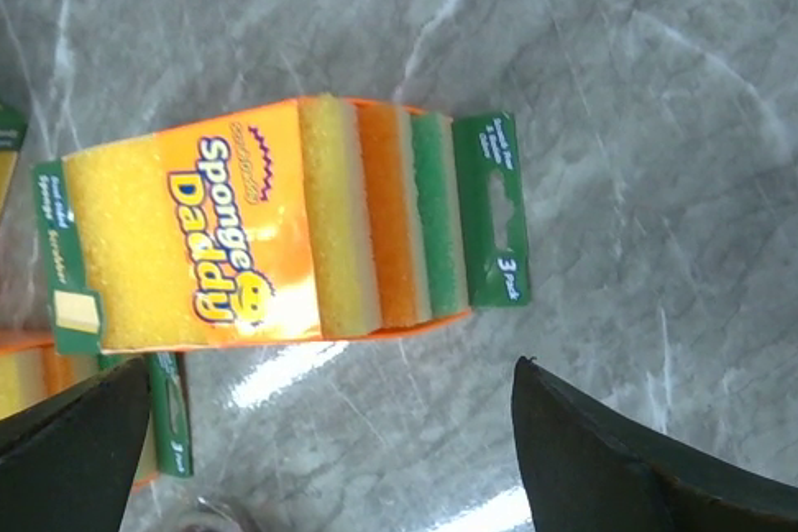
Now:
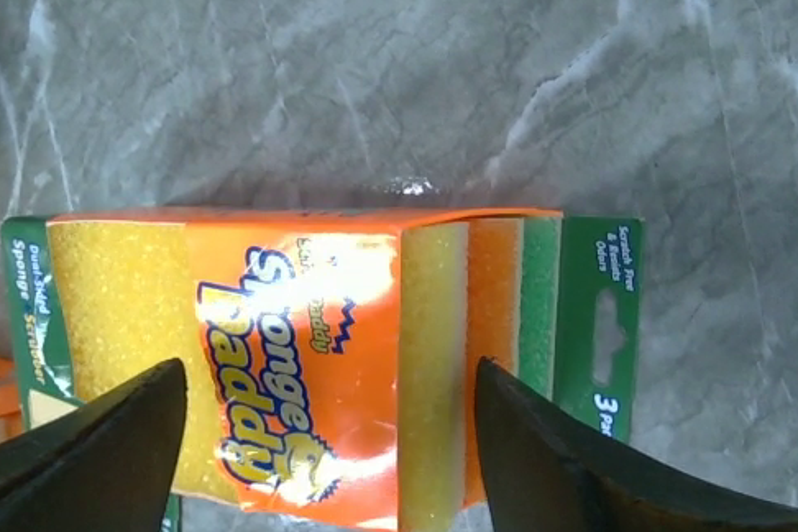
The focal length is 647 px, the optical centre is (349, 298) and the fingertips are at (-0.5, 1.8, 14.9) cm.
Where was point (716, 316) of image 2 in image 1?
[577, 176]
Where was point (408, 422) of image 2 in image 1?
[317, 243]
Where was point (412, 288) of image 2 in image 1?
[309, 141]
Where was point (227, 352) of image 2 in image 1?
[191, 221]
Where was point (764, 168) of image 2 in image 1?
[590, 55]
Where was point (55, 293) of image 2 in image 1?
[70, 210]
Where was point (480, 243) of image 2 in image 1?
[366, 120]
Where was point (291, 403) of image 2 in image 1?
[237, 249]
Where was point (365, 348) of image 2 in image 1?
[282, 192]
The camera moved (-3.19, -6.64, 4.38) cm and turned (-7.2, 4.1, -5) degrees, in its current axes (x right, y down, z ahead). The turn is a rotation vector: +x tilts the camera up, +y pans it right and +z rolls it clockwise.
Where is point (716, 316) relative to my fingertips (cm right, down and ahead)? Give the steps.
Match in image 1: (577, 176)
Lens distortion: small
Without the rotation = (577, 176) rotated by (7.2, -4.1, 5) degrees = (545, 112)
Shift in y = 112 - 316 = -204 px
Pixels from centre = 112 - 298 = -186 px
Depth = (focal length * move down - pixels from centre * move ahead) / shift = (647 * (-6.64) - (-186) * 4.38) / (-204) = (-4296.08 - (-814.68)) / (-204) = -3481.4 / (-204) = 17.1 cm
Right of the camera = (x - centre x) * depth / focal length = (716 - 349) * 17.1 / 647 = 9.7 cm
Down from the camera = (y - centre y) * depth / focal length = (316 - 298) * 17.1 / 647 = 0.5 cm
From the fingertips = (right, down, depth) - fingertips = (9.7, 0.5, 17.1) - (-0.5, 1.8, 14.9) = (10.2, -1.3, 2.2) cm
Is that point where the fingertips would close? no
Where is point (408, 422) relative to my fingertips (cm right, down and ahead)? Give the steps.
Match in image 1: (317, 243)
Lens distortion: small
Without the rotation = (317, 243) rotated by (7.2, -4.1, 5) degrees = (278, 155)
Shift in y = 155 - 422 = -267 px
Pixels from centre = 155 - 298 = -143 px
Depth = (focal length * move down - pixels from centre * move ahead) / shift = (647 * (-6.64) - (-143) * 4.38) / (-267) = (-4296.08 - (-626.34)) / (-267) = -3669.74 / (-267) = 13.7 cm
Right of the camera = (x - centre x) * depth / focal length = (408 - 349) * 13.7 / 647 = 1.2 cm
Down from the camera = (y - centre y) * depth / focal length = (422 - 298) * 13.7 / 647 = 2.6 cm
From the fingertips = (right, down, depth) - fingertips = (1.2, 2.6, 13.7) - (-0.5, 1.8, 14.9) = (1.7, 0.8, -1.2) cm
Is that point where the fingertips would close? yes
